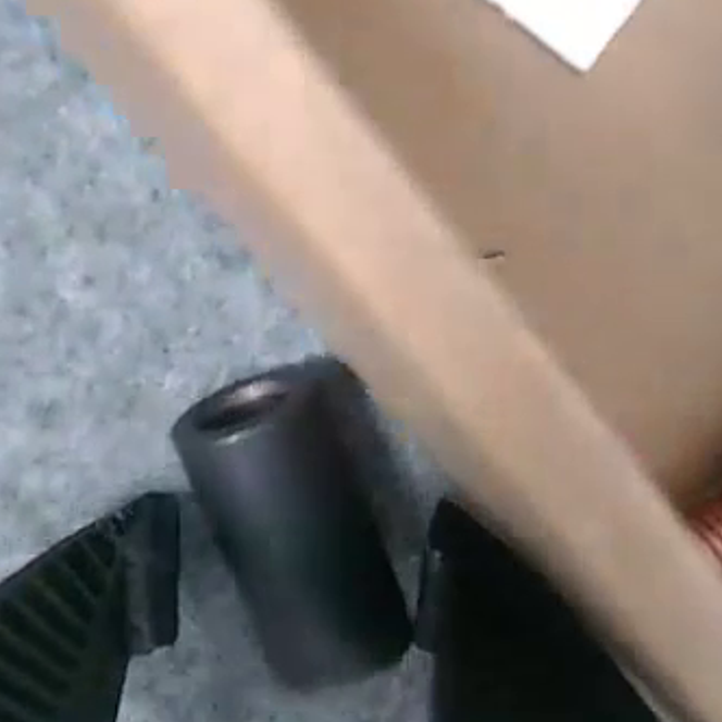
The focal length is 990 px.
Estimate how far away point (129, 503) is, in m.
0.121
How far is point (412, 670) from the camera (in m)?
0.133
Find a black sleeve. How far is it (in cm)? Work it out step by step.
Location: (290, 538)
Edge pixels: (252, 377), (331, 684)
Apparent size = sqrt((331 - 252)**2 + (684 - 377)**2) = 317 px
Physical size ~ 3.7 cm
Depth = focal length * physical size / apparent size = 990 * 3.7 / 317 = 11.6 cm
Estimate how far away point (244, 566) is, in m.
0.114
